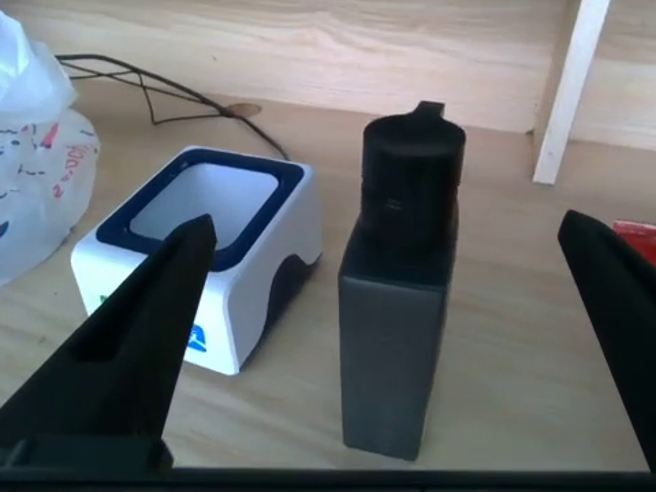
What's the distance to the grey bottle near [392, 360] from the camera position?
14.8 cm
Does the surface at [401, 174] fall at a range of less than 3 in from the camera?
no
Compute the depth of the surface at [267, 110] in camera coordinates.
52.3 cm
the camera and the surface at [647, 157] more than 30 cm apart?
yes
